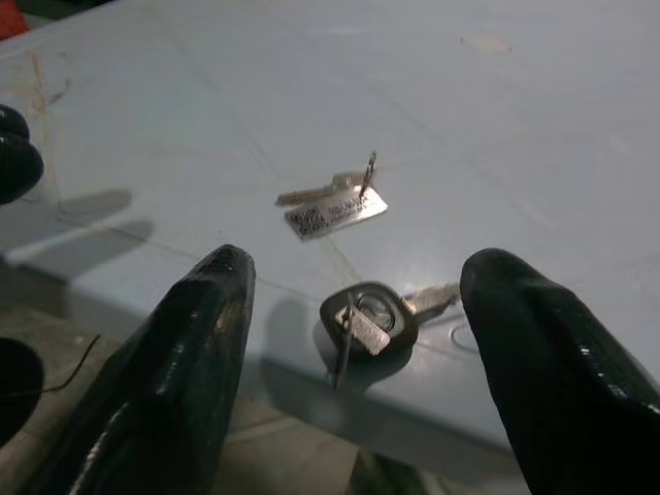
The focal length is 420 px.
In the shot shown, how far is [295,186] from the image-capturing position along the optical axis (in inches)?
8.70

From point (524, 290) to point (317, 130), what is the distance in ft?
0.681

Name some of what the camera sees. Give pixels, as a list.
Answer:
- ring [342,355]

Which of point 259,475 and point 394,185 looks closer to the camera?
point 394,185

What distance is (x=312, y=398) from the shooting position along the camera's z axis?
0.496 feet

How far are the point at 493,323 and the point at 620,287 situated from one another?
13.4cm

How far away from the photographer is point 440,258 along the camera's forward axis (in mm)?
189

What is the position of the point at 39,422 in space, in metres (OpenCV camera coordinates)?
(-0.584, 0.357, 0.830)

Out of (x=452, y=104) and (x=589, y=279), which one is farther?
(x=452, y=104)

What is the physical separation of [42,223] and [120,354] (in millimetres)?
167

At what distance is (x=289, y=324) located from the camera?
16.0 centimetres

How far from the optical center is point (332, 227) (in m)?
0.201

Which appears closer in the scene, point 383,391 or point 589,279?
point 383,391

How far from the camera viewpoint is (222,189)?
0.217m

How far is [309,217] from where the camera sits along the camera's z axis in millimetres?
205

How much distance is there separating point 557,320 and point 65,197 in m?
0.221

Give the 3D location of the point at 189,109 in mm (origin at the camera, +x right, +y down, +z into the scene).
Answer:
(-94, -88, 274)

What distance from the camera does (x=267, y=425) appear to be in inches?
34.31
